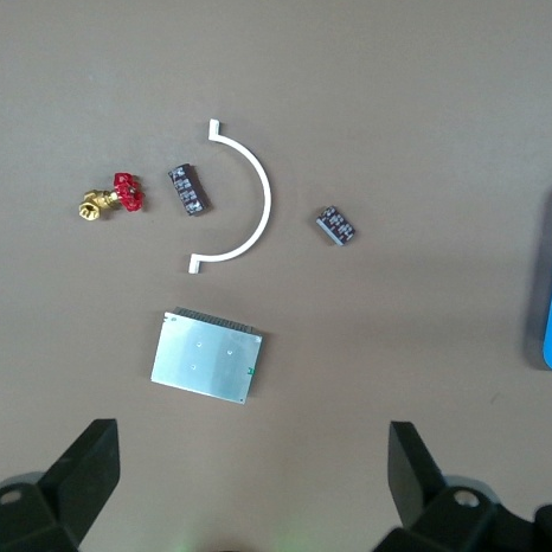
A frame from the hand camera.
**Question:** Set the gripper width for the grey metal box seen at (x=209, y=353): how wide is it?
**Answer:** 12.9 cm

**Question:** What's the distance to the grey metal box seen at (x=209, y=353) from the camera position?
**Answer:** 60.5 cm

